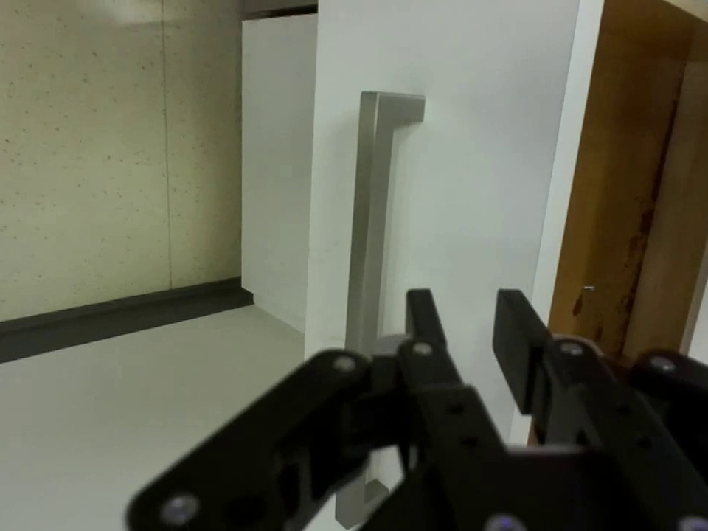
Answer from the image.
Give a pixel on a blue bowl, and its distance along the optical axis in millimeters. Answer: I don't see a blue bowl.
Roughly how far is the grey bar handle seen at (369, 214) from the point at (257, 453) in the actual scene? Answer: 176 mm.
